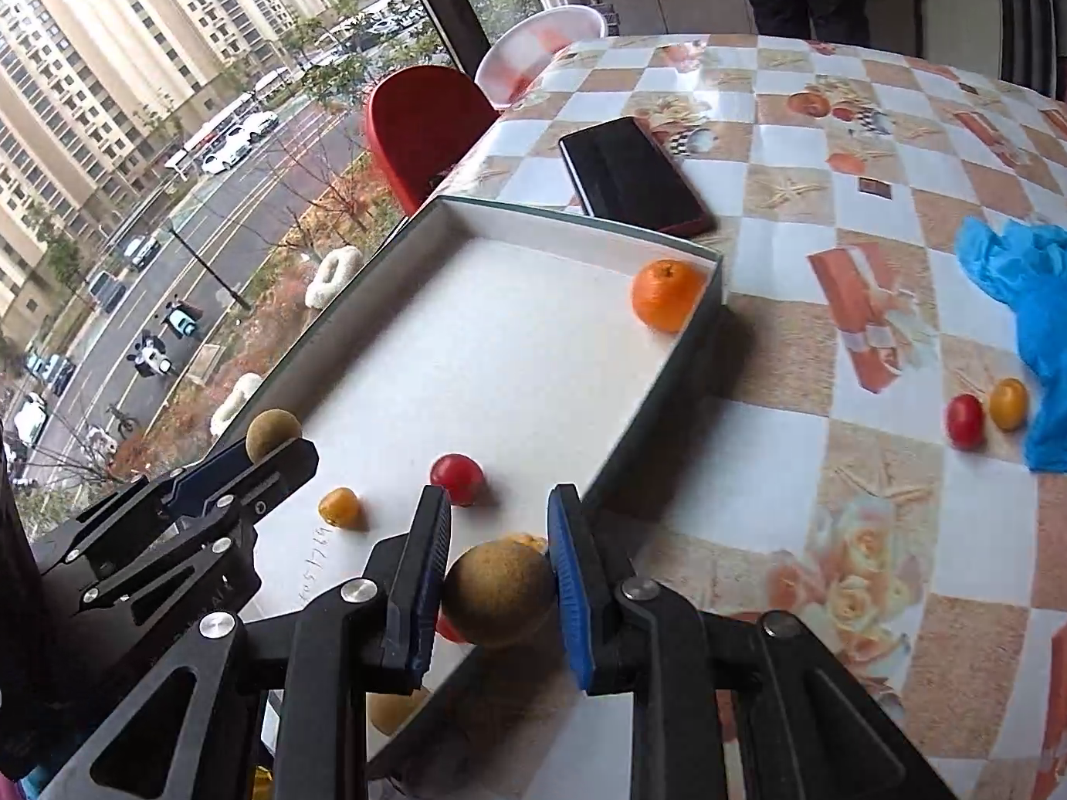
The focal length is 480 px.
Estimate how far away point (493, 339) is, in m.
0.267
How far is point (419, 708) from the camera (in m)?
0.141
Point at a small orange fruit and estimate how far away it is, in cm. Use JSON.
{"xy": [668, 287], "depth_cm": 20.8}
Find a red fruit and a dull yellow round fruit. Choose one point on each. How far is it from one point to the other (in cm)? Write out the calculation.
Red fruit: at (454, 472), depth ≈ 20.3 cm
Dull yellow round fruit: at (501, 588), depth ≈ 9.7 cm
Gap in the image plane ≈ 2.0 cm
Depth gap = 20.3 - 9.7 = 10.6 cm
Total distance = √(gap in the image plane² + depth gap²) = √(2.0² + 10.6²) = 10.8 cm
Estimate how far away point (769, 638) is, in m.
0.061
